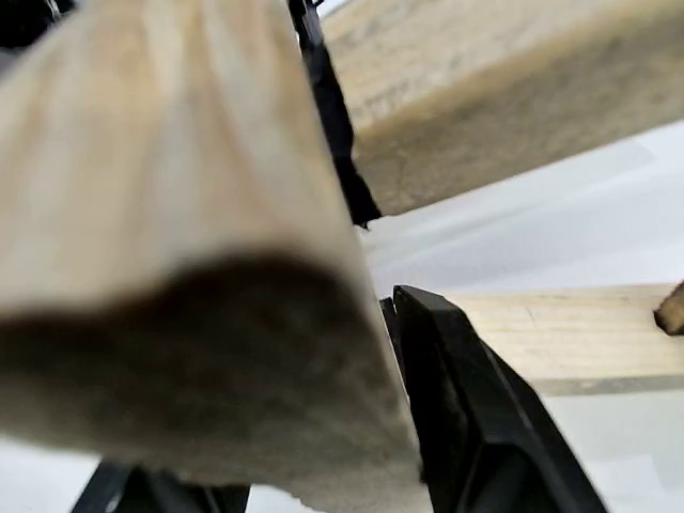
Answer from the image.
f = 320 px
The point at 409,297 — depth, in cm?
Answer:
7.6
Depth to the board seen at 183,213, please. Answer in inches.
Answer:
1.4
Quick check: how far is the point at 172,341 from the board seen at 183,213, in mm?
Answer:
15
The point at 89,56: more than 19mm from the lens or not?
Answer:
Yes.
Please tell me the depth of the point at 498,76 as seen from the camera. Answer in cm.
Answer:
6.2
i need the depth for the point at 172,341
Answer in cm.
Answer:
3.9
